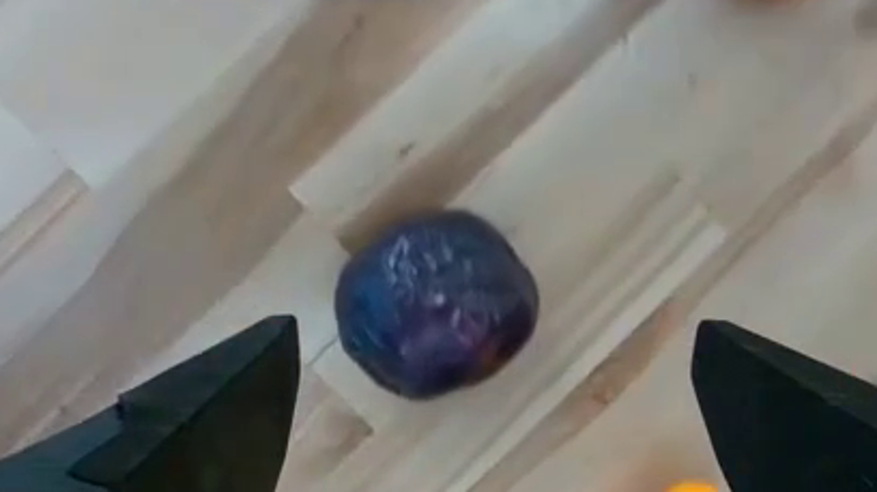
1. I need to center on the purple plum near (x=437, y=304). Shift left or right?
left
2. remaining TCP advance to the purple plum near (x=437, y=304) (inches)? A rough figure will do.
~4 inches
